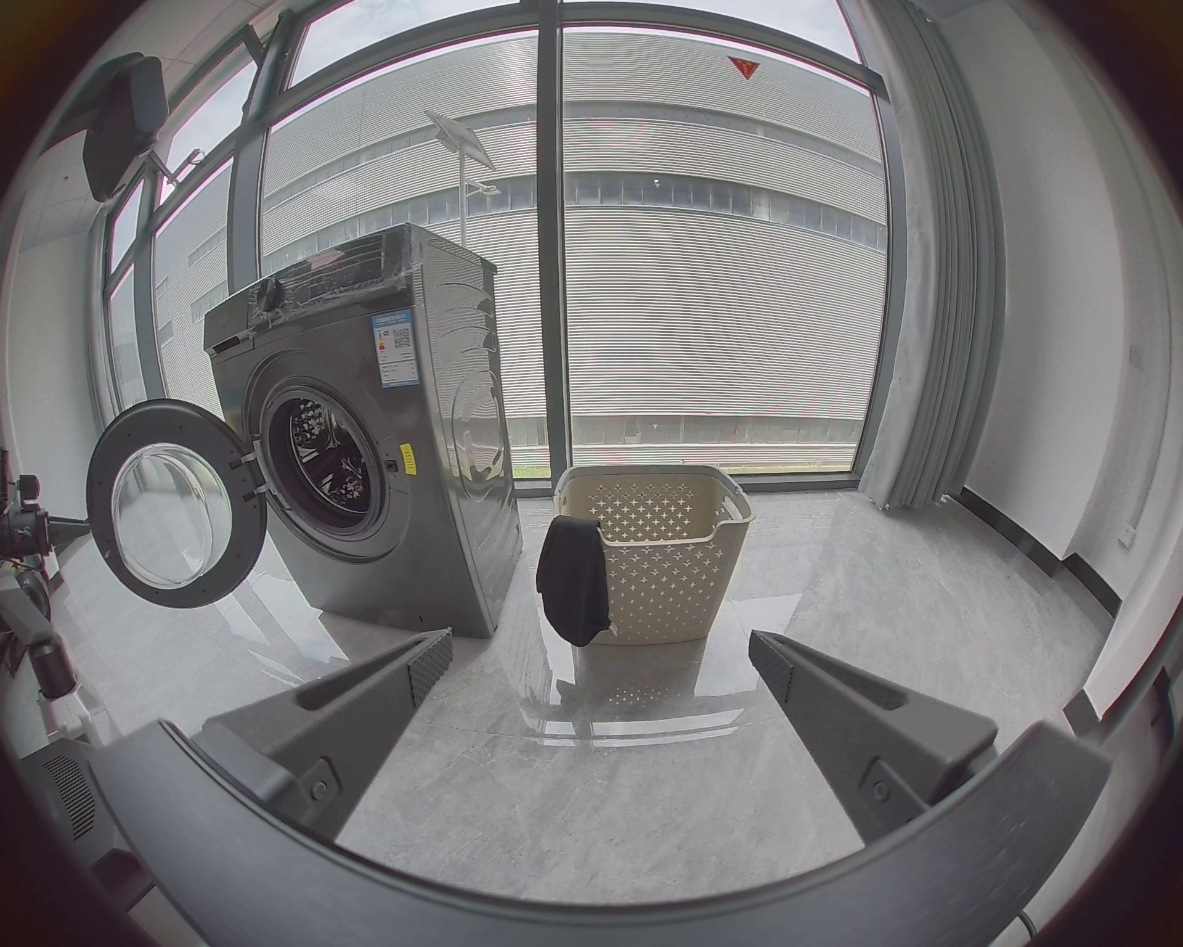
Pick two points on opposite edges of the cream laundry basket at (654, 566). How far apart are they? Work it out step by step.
True size ≈ 41.5 cm
Opposite edges: (653, 465), (656, 643)
Size in the image = √((656 - 653)² + (643 - 465)²) = 178 px
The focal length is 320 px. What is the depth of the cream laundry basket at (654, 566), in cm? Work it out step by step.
Depth = focal length · true size / size in the image = 320 · 41.5 / 178 = 74.6 cm
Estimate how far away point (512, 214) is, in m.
0.902
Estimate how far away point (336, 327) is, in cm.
39.0
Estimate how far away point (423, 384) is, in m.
0.436
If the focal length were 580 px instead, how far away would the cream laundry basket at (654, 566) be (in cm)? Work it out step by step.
Depth = focal length · true size / size in the image = 580 · 41.5 / 178 = 135.2 cm
